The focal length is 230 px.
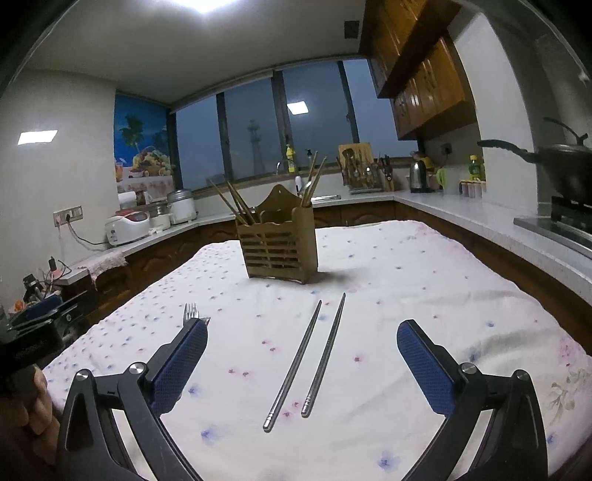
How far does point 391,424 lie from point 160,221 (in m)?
1.863

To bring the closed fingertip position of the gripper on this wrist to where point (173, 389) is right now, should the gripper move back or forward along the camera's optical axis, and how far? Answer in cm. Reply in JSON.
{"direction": "back", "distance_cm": 6.4}

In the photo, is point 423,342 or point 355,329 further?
point 355,329

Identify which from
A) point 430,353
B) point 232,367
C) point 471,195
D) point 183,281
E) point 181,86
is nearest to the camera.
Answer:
point 430,353

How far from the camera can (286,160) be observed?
2047 mm

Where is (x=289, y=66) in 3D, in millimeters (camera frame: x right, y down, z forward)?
(-112, -1901, 1727)

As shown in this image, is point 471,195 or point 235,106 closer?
point 471,195

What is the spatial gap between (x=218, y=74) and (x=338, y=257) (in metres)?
2.361

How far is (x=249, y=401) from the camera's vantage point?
176mm

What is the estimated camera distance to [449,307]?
0.839ft

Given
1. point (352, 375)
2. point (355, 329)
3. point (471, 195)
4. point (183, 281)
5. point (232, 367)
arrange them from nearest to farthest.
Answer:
point (352, 375)
point (232, 367)
point (355, 329)
point (183, 281)
point (471, 195)

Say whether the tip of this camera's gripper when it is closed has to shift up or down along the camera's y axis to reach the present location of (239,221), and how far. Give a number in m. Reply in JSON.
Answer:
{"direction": "up", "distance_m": 0.105}

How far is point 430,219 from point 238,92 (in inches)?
90.33

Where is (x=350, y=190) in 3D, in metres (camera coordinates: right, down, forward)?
(0.407, -0.520, 1.793)

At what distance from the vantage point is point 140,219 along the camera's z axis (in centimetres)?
125.1

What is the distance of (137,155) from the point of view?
1.653 m

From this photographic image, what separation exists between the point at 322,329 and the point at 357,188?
1.665 m

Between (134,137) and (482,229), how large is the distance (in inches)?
102.38

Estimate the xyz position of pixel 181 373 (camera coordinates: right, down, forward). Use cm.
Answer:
(-4.8, 4.9, 7.4)

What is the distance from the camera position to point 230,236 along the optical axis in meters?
1.621

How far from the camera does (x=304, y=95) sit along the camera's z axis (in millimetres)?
1881

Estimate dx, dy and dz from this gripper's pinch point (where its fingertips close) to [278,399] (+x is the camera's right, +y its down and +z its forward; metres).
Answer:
(-0.021, 0.097, 0.048)

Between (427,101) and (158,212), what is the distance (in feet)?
6.723

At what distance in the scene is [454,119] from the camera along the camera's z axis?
3.067 feet

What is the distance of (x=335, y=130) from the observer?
1950 millimetres

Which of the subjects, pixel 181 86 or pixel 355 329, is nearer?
pixel 355 329

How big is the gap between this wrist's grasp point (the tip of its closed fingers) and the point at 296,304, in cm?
22.2
